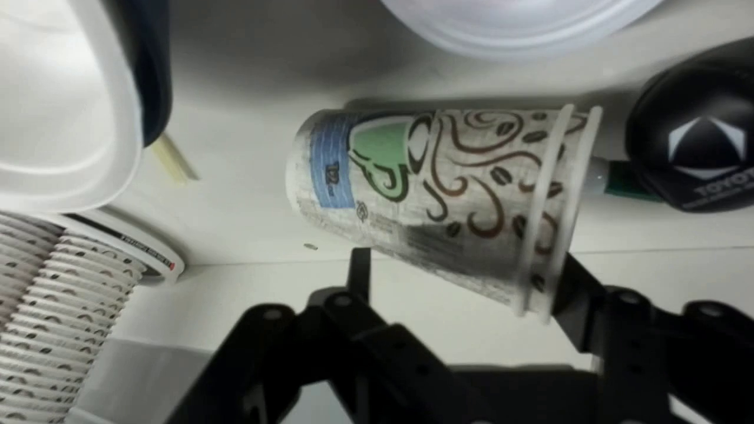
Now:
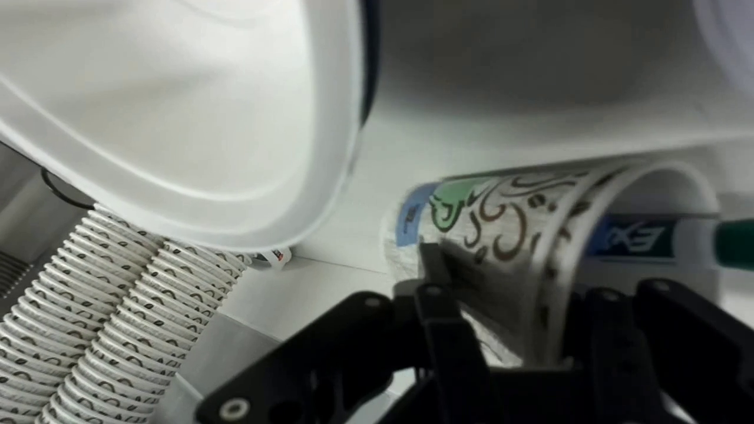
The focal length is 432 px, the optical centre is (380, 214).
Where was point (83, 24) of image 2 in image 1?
out of view
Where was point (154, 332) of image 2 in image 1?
[42, 360]
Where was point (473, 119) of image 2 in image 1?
[298, 98]
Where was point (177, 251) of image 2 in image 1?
[55, 276]
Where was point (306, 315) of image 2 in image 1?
[207, 317]
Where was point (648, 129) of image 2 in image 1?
[413, 89]
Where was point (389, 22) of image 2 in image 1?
[208, 25]
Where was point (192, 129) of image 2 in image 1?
[40, 123]
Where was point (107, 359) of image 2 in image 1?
out of view
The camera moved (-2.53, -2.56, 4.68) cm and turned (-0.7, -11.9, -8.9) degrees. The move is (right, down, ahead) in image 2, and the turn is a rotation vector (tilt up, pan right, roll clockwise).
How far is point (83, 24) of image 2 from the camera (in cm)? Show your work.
Same point in image 1: out of view, so can't triangulate
Depth ≈ 13.7 cm
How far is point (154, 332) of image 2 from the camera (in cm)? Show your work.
Same point in image 1: (42, 360)
Lens distortion: small
Corrected for the turn = (42, 360) rotated by (0.7, 11.9, 8.9) degrees = (154, 296)
Shift in y = 296 − 332 = -36 px
Pixels from centre = 296 − 214 = 82 px
Depth = (focal length × move down − pixels from centre × move ahead) ÷ shift = (432 × (-2.56) − 82 × 4.68) ÷ (-36) = (-1105.92 − 383.76) ÷ (-36) = -1489.68 ÷ (-36) = 41.4 cm
